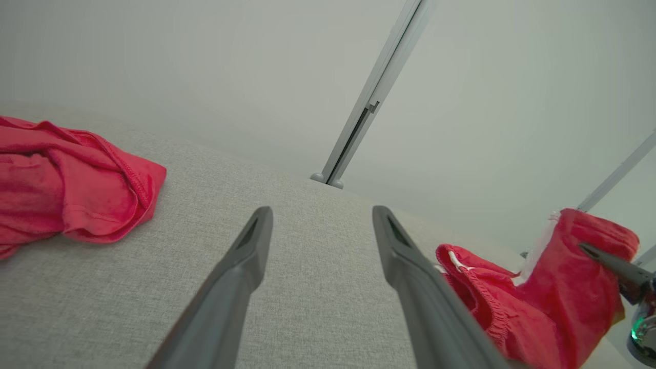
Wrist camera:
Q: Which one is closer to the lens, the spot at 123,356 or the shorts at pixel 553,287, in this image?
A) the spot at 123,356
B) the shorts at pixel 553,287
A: A) the spot at 123,356
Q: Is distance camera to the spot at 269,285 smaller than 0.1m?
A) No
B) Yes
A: A) No
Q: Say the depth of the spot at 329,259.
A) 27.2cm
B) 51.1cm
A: A) 27.2cm
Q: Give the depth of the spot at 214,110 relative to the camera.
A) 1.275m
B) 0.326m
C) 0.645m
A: C) 0.645m
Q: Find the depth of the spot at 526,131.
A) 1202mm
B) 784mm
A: B) 784mm
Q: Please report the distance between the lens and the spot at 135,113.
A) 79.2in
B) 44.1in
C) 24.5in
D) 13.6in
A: C) 24.5in
